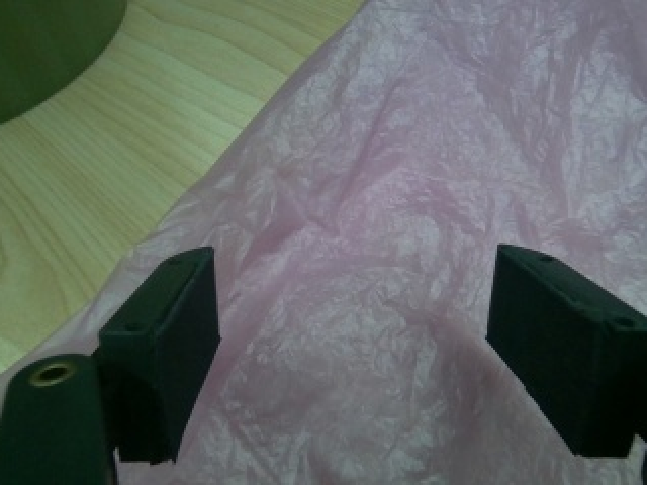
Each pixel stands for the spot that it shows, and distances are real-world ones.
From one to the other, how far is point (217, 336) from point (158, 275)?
3.1 cm

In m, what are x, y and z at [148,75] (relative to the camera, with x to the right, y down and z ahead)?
(-0.067, -0.064, 0.166)

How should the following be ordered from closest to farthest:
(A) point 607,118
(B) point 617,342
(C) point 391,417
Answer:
(B) point 617,342
(C) point 391,417
(A) point 607,118

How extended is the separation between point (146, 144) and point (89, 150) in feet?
0.062

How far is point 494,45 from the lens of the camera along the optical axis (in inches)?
6.92

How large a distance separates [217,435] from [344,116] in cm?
10.9

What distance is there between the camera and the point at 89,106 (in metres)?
0.157

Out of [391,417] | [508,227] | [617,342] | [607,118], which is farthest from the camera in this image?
[607,118]

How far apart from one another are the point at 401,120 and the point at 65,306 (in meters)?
0.120

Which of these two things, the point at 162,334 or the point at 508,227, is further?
the point at 508,227

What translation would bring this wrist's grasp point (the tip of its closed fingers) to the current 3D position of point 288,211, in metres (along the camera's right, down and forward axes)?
(-0.018, -0.018, 0.022)

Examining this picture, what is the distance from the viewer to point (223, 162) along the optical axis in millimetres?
144

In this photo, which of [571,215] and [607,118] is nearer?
[571,215]

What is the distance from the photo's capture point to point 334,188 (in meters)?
0.139

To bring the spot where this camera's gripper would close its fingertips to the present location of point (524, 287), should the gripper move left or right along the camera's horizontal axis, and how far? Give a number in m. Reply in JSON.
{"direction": "right", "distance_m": 0.031}

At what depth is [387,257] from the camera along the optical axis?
0.126m

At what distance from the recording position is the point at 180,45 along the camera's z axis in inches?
6.90

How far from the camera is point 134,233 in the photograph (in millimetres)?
130

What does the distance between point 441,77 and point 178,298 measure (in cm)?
13.6

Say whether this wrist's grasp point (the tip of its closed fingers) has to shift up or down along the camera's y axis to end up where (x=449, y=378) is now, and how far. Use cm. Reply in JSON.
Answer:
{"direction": "down", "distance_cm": 2.5}

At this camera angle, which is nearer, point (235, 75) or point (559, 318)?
point (559, 318)

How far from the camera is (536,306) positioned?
79 mm

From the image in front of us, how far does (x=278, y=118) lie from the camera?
0.507 ft

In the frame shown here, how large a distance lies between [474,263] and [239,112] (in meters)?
0.095

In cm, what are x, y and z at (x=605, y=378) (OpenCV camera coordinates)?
(4.2, 2.0, 6.5)

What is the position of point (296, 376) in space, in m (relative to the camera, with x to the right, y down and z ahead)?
(-0.007, 0.033, 0.109)

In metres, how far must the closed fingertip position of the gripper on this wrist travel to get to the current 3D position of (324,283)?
0.012
